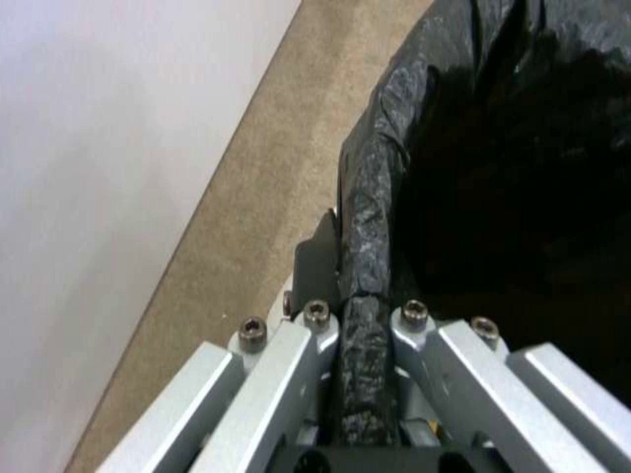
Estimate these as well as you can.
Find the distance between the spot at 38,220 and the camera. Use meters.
In this image, the depth of the spot at 38,220 is roughly 0.273 m.
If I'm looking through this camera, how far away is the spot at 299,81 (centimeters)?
In camera coordinates, the spot at 299,81 has a depth of 71.1 cm.
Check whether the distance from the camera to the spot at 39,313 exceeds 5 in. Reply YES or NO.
YES
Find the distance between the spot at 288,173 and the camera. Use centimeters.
Along the camera's viewing axis, the spot at 288,173 is 60.2 cm out.
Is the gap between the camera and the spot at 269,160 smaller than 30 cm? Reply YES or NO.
NO
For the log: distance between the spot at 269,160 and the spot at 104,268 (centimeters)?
The direct distance between the spot at 269,160 and the spot at 104,268 works out to 32.0 cm.
